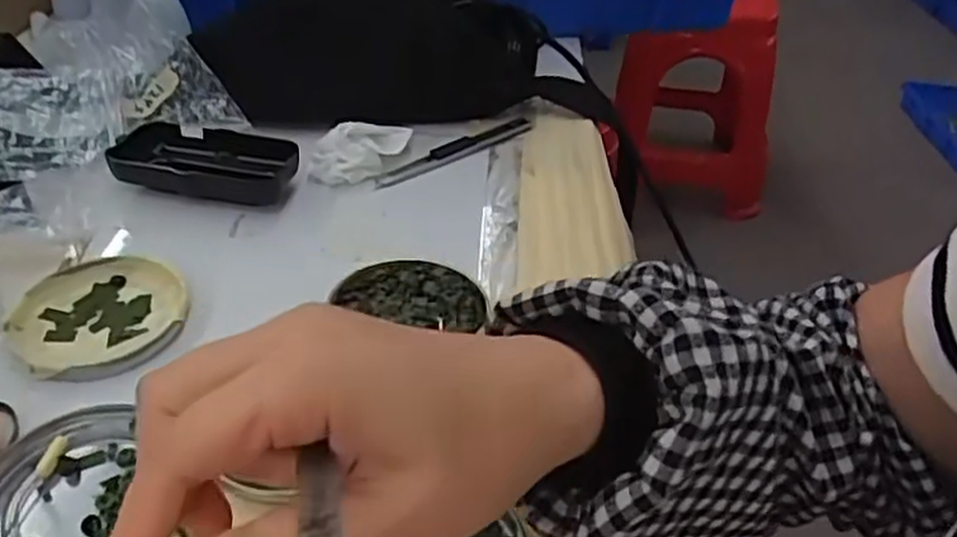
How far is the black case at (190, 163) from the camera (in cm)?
48.0
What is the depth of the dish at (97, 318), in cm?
38.2
